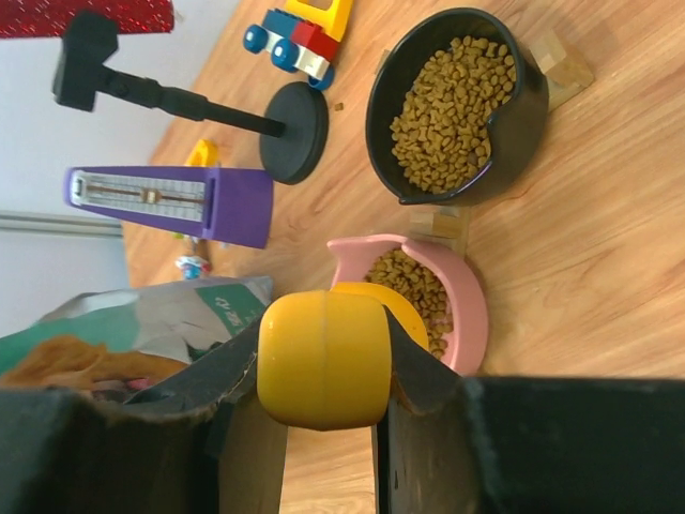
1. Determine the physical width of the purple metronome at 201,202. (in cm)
6.6
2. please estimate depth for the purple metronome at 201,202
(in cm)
50.2
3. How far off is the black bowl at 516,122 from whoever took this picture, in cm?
25.6
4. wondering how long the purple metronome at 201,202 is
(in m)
0.204
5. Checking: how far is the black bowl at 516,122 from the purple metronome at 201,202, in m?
0.354
